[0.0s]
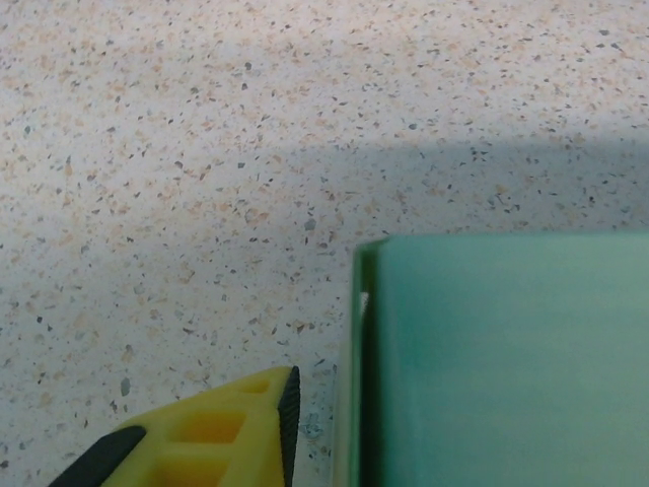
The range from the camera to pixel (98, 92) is 17 centimetres.
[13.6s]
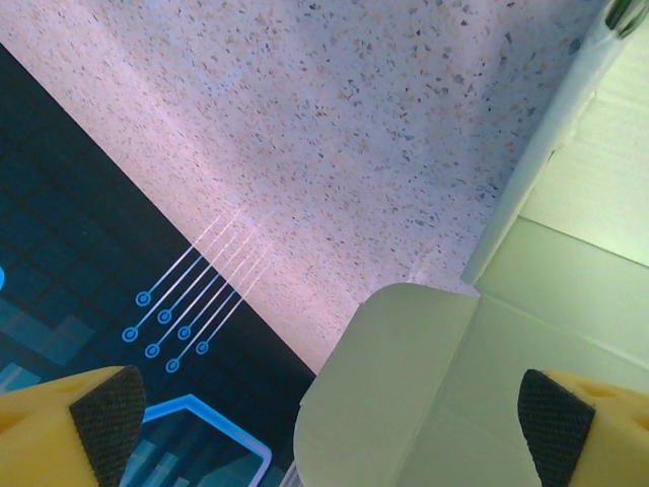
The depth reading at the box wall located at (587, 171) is 13 centimetres.
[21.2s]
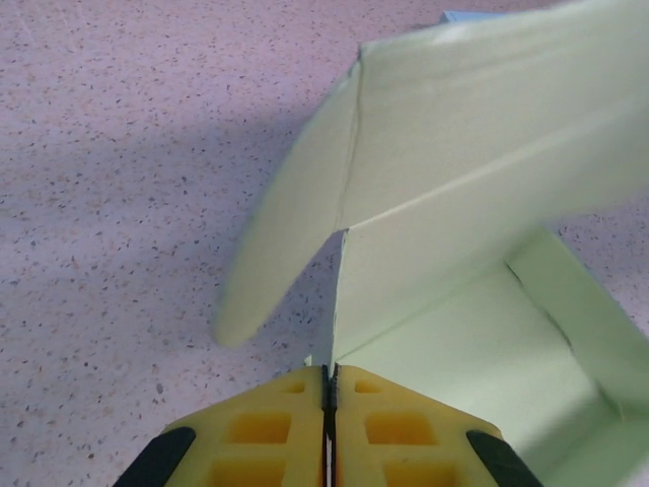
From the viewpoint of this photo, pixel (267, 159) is 30 centimetres away.
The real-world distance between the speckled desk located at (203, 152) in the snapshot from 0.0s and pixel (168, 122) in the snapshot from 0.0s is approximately 2 centimetres.
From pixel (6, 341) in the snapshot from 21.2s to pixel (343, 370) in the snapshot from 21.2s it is 22 centimetres.
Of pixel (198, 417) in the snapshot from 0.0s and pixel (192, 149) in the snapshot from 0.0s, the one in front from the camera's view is pixel (198, 417) in the snapshot from 0.0s.
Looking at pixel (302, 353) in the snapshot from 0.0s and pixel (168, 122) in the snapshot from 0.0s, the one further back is pixel (168, 122) in the snapshot from 0.0s.
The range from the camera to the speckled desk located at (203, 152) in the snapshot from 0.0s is 16 centimetres.
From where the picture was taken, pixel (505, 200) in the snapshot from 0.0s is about 16 centimetres away.
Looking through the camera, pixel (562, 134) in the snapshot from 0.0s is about 17 centimetres away.
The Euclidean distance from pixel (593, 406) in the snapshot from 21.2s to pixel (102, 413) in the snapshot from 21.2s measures 27 centimetres.
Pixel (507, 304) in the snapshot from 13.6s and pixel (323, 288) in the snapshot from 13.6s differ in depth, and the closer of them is pixel (507, 304) in the snapshot from 13.6s.
